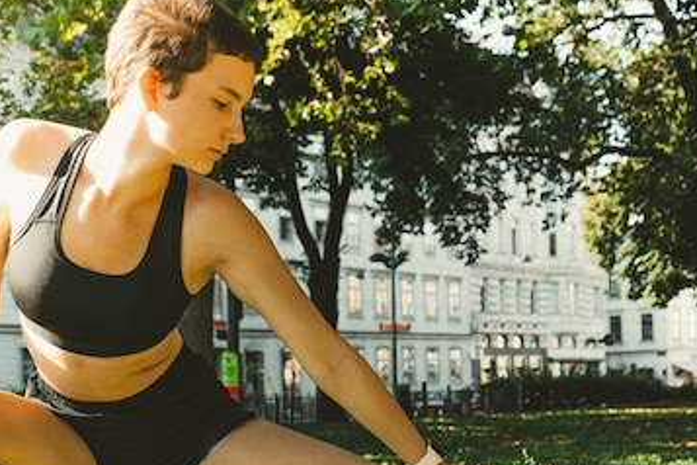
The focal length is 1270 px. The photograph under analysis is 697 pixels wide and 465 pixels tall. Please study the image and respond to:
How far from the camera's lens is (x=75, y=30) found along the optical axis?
12649mm

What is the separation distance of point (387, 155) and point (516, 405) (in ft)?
60.6

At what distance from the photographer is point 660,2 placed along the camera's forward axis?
24.5 m

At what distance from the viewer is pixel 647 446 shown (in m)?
11.3

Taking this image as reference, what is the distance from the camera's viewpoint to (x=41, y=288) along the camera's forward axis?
3.48 meters

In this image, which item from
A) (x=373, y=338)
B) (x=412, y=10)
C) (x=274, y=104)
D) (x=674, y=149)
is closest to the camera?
(x=412, y=10)

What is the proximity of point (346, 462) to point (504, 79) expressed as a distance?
19718 mm

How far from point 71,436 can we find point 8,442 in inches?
7.7

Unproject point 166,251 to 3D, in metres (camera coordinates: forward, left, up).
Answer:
(3.50, 0.50, -0.05)

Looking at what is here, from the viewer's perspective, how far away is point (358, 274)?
6414 centimetres

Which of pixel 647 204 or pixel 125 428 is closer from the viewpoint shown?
pixel 125 428

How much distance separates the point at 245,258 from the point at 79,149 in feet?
2.04

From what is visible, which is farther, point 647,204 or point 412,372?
point 412,372

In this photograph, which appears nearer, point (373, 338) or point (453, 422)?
point (453, 422)

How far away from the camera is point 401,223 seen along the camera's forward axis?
2668 cm

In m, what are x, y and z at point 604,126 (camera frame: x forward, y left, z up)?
(28.77, -5.78, 2.41)

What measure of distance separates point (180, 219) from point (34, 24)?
11.2 metres

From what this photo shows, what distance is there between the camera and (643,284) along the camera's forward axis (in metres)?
39.9

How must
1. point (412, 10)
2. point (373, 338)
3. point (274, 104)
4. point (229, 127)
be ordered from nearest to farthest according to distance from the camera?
point (229, 127), point (412, 10), point (274, 104), point (373, 338)

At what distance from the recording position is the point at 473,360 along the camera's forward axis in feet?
238

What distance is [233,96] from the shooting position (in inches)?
131

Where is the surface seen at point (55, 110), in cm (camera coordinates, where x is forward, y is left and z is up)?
(2068, 480, 200)

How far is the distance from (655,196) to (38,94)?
51.5ft
